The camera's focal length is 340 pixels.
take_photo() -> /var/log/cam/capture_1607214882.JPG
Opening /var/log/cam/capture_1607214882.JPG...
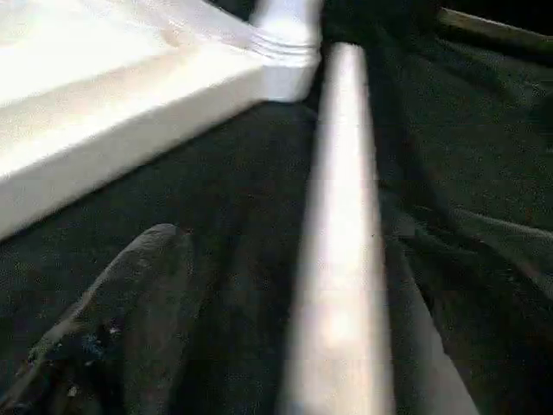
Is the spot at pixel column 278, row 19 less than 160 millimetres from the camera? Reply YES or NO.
NO
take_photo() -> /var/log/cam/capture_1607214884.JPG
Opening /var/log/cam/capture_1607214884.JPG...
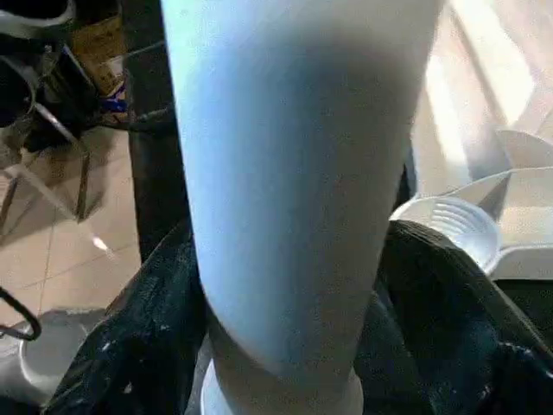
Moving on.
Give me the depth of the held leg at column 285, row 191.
53 millimetres
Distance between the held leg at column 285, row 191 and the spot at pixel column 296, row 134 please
9 millimetres
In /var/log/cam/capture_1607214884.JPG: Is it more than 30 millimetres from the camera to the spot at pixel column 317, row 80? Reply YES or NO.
YES
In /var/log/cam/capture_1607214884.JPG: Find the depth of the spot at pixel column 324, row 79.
45 millimetres
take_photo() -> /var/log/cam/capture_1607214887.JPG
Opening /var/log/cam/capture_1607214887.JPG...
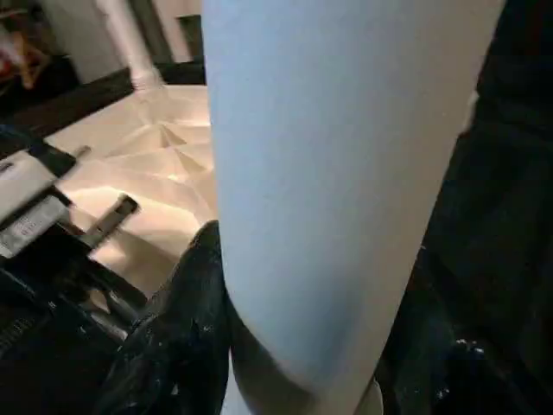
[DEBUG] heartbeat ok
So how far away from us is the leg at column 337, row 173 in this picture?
48 millimetres
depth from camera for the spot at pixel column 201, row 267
72 millimetres
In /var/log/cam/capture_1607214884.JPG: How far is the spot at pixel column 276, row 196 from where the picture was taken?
53 millimetres
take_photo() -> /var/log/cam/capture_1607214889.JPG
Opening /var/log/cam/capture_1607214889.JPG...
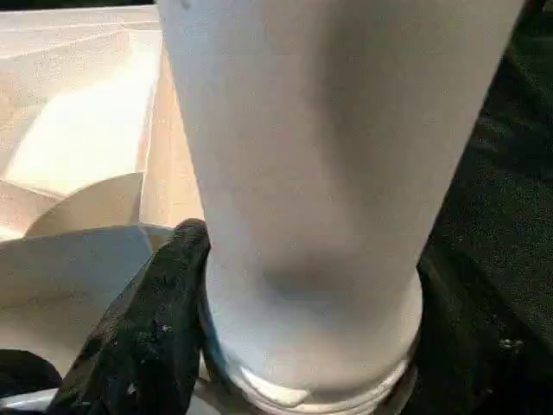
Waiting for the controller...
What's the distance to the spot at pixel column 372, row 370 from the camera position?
81 millimetres
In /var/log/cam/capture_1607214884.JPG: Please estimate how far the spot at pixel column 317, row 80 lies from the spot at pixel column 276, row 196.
18 millimetres
